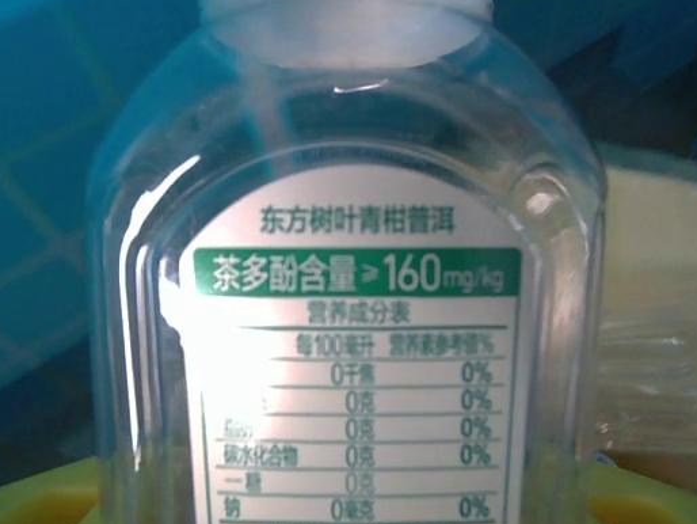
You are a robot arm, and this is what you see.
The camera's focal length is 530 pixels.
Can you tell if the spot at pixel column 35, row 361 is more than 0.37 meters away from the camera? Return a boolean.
false
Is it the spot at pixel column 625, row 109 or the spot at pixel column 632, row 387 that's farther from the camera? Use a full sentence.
Between the spot at pixel column 632, row 387 and the spot at pixel column 625, row 109, the one that lies farther from the camera is the spot at pixel column 625, row 109.
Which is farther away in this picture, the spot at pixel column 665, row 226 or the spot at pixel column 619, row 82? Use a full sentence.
Looking at the spot at pixel column 665, row 226 and the spot at pixel column 619, row 82, the one further back is the spot at pixel column 619, row 82.
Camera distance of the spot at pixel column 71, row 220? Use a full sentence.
Measured from the camera, the spot at pixel column 71, row 220 is 0.166 meters away.
